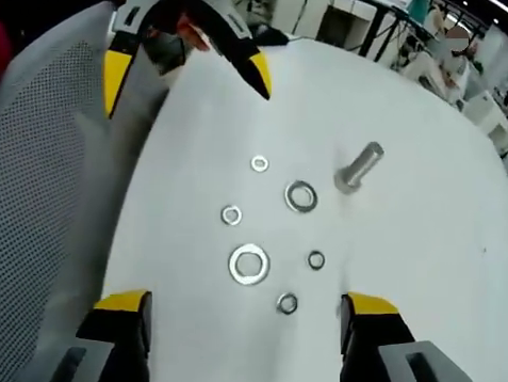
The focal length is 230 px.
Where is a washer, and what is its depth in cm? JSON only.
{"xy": [248, 248], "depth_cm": 19.8}
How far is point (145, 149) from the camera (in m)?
0.237
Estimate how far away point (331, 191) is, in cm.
23.4
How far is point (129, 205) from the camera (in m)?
0.206
